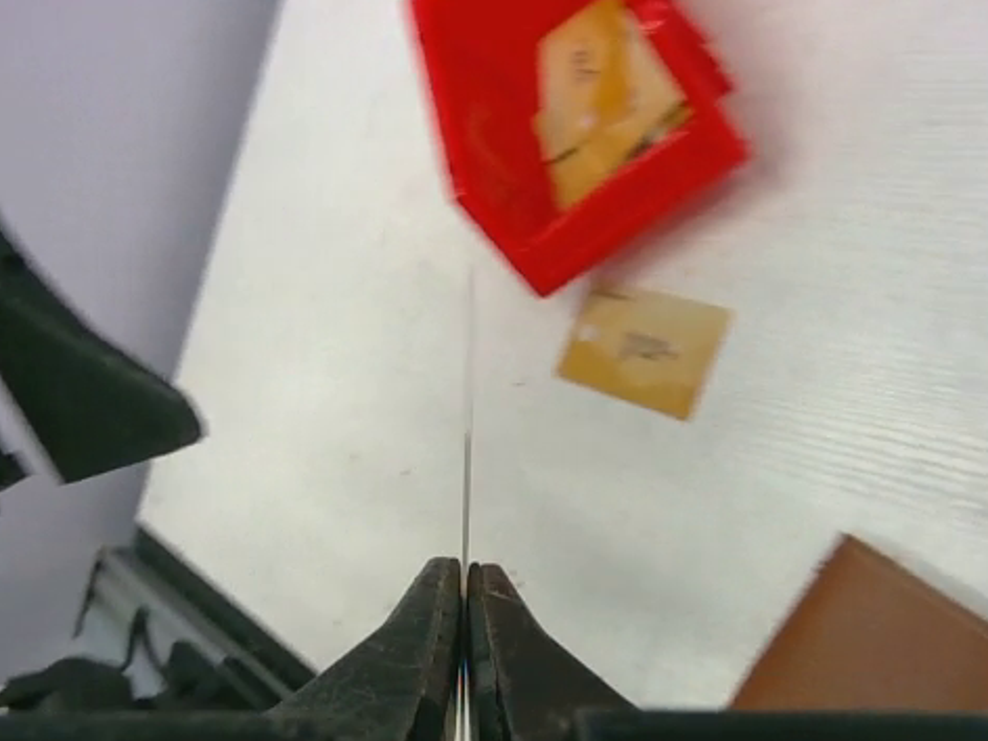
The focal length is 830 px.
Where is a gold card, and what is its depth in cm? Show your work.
Location: (643, 348)
Opposite edges: (626, 398), (662, 293)
Apparent size = sqrt((662 - 626)**2 + (398 - 293)**2) = 111 px
True size ~ 5.3 cm
Depth = focal length * true size / apparent size = 830 * 5.3 / 111 = 39.6 cm
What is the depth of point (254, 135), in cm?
70.7
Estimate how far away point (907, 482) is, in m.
0.30
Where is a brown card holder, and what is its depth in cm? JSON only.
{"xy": [871, 637], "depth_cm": 29.3}
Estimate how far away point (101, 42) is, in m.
0.68
